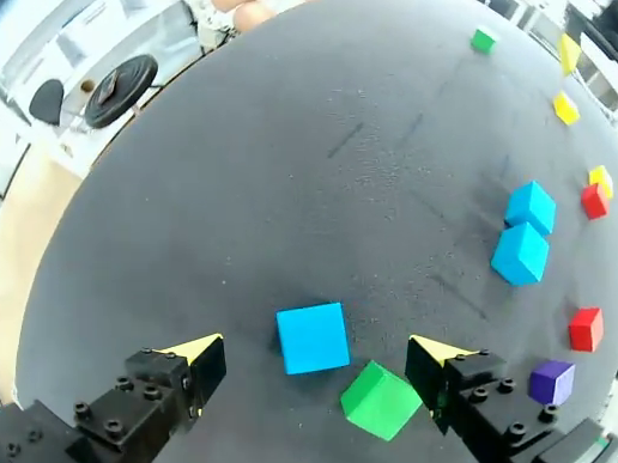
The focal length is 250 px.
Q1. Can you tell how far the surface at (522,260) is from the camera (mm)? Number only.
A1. 114

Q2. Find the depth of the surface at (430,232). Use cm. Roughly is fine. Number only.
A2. 15

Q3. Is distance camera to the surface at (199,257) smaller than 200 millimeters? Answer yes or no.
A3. yes

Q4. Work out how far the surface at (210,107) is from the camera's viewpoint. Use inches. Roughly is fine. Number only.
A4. 7

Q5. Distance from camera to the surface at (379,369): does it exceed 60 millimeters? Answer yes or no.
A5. yes

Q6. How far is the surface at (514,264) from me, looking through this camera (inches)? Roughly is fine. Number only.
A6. 5

